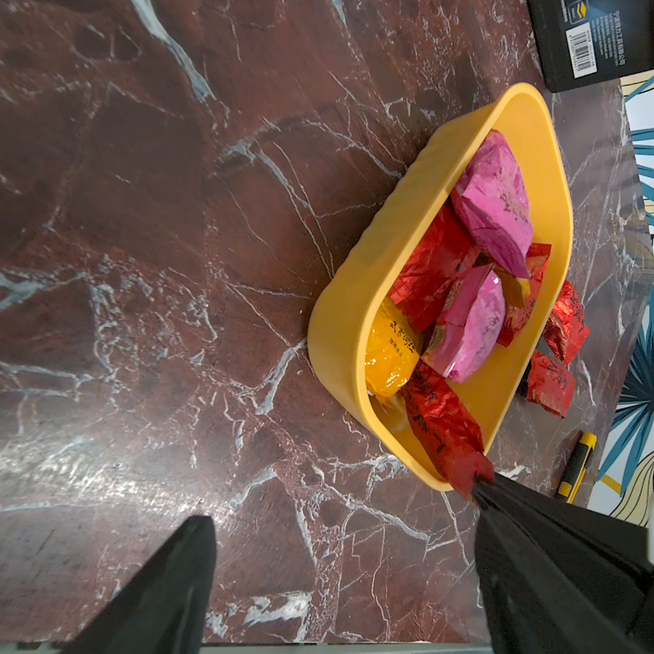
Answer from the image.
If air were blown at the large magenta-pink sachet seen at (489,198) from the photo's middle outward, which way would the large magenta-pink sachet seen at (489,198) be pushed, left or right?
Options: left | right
right
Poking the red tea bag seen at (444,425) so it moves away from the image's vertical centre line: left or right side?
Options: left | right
left
